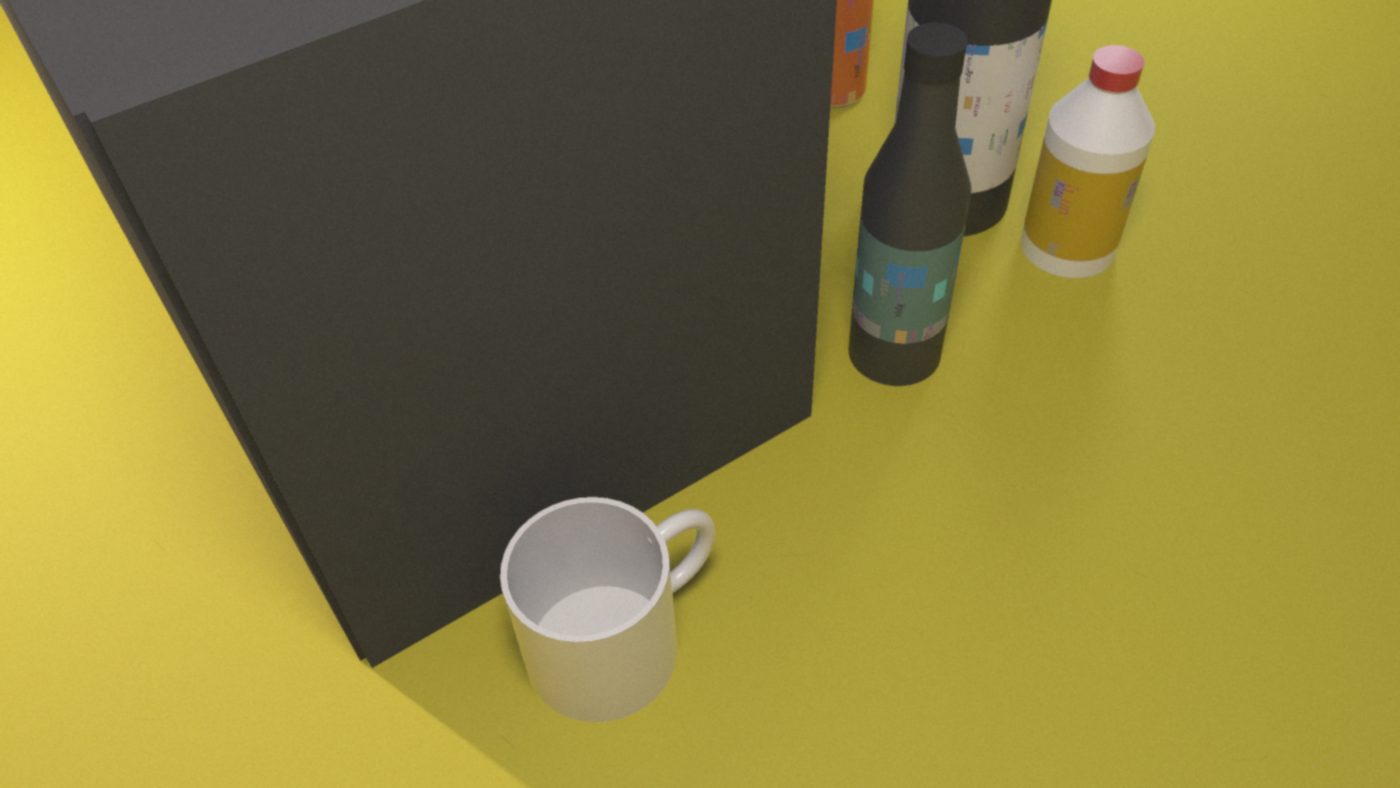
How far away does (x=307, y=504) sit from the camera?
0.522 meters

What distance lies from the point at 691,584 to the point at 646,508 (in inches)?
2.25

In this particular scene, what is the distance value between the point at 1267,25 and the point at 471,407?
802mm

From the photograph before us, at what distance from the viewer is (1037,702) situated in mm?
605

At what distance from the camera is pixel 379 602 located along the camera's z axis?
59.7cm

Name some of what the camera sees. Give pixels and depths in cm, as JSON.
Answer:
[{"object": "mug", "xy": [596, 592], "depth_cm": 65.1}]

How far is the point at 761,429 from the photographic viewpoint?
0.709 metres

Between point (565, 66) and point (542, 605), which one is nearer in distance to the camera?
point (565, 66)

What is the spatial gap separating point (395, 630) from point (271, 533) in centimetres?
12.1

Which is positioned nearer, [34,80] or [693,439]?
[693,439]

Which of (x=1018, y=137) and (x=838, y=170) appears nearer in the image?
(x=1018, y=137)

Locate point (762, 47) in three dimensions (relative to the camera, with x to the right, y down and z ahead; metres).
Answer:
(0.027, -0.149, 0.508)

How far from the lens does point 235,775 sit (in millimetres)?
594

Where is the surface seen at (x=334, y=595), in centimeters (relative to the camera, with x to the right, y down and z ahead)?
(-17.8, 9.8, 57.3)

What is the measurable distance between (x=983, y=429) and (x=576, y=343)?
0.287m

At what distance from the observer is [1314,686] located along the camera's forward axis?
0.606 meters

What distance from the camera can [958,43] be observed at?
0.588 metres

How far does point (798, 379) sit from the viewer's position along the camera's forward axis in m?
0.697
